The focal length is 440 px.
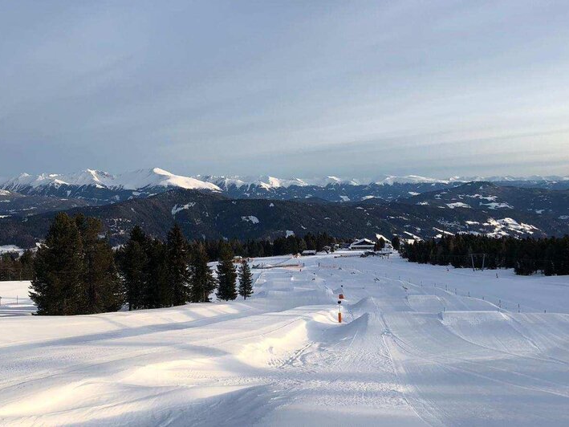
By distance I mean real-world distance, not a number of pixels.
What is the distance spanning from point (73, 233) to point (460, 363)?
1182 inches

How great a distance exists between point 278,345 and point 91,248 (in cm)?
2572

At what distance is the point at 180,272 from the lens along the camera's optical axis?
139ft

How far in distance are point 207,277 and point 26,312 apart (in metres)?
17.2

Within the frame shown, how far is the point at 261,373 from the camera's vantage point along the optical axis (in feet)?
49.4

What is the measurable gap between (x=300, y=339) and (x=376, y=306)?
720 inches

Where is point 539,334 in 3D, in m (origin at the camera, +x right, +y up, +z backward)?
(12.96, -6.14, -21.39)

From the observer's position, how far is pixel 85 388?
10.6 metres

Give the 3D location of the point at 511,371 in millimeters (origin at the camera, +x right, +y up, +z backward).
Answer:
(7996, -5557, -14887)

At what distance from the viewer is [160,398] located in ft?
34.3

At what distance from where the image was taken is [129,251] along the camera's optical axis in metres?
41.0

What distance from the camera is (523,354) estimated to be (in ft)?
59.5

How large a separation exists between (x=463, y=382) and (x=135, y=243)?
33.8 meters

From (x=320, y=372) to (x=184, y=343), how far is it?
5.99 m

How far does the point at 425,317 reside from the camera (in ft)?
91.0

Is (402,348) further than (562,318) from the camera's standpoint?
No

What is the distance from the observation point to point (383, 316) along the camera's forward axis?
28.9 metres

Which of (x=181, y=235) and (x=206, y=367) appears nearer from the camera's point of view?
(x=206, y=367)

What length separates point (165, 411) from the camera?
9826 mm

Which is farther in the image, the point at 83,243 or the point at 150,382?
the point at 83,243

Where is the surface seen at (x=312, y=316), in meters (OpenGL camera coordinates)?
(1.96, -7.08, -29.81)

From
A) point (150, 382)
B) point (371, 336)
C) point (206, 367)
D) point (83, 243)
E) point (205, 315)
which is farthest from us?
point (83, 243)

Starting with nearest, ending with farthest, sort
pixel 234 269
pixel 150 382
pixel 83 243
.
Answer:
pixel 150 382 < pixel 83 243 < pixel 234 269
